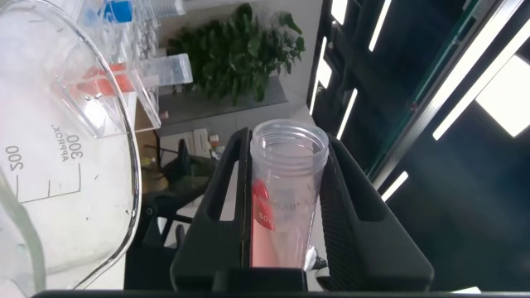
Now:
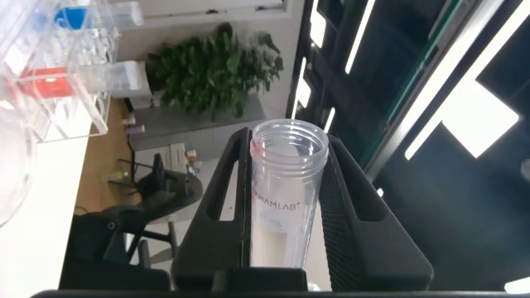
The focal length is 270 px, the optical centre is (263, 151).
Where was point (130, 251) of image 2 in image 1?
[164, 233]
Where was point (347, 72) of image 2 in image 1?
[371, 50]
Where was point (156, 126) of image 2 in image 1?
[179, 112]
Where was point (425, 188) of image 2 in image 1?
[454, 170]
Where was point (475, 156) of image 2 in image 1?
[513, 135]
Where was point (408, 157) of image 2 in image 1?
[437, 138]
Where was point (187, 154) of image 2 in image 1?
[210, 139]
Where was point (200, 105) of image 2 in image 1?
[222, 90]
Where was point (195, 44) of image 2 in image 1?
[214, 27]
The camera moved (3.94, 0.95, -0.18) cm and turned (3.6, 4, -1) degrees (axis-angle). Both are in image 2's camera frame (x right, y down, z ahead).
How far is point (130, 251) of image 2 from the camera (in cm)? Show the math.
Same point in image 1: (164, 233)
Lens distortion: small
Without the rotation = (164, 233) rotated by (-3.6, -4, 1) degrees = (138, 253)
Shift in x = 138 - 130 = 8 px, too small to triangulate
Depth by eye ≈ 121.7 cm
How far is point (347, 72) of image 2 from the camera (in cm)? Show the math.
Same point in image 1: (371, 50)
Lens distortion: small
Without the rotation = (371, 50) rotated by (-3.6, -4, 1) degrees = (349, 73)
Shift in x = 349 - 347 = 2 px, too small to triangulate
Depth by eye ≈ 408.5 cm
